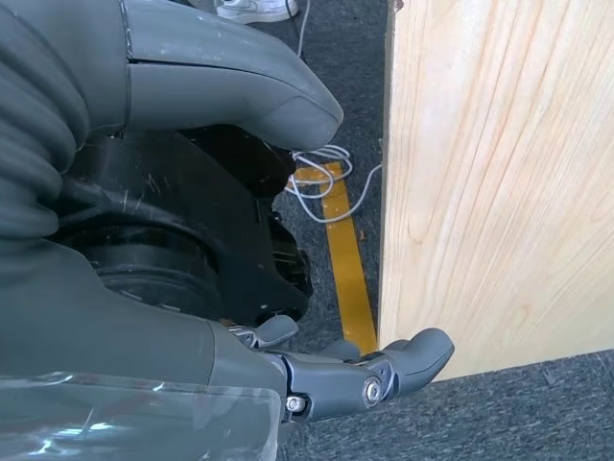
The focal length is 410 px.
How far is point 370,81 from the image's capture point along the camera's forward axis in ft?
4.151

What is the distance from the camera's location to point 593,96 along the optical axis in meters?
0.235

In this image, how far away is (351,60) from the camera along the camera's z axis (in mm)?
1327

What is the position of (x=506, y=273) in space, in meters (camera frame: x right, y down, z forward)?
(0.209, 0.045, 0.417)

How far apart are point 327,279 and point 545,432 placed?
1.617 ft

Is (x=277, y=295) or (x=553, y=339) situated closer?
(x=277, y=295)

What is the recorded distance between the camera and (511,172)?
11.24 inches

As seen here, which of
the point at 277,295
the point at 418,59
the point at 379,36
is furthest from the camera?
the point at 379,36

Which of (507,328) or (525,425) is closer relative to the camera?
(507,328)

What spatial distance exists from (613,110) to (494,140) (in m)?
0.076

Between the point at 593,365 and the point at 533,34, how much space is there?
761mm

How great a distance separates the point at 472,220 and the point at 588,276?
0.230m

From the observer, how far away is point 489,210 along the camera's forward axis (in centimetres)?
32.1

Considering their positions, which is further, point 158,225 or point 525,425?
point 525,425

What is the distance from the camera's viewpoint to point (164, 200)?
0.290m

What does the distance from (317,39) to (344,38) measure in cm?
9.4

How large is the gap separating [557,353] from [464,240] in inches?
20.43

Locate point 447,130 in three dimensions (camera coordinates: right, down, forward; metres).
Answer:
(0.086, -0.061, 0.247)

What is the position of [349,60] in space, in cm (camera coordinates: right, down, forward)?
(14.0, -55.0, 133.1)

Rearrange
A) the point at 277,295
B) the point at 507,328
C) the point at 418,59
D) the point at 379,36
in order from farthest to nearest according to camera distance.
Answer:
1. the point at 379,36
2. the point at 507,328
3. the point at 277,295
4. the point at 418,59

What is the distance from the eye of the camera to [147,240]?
27.4 centimetres

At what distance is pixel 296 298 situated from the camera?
420mm

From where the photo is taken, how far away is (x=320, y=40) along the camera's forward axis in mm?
1398
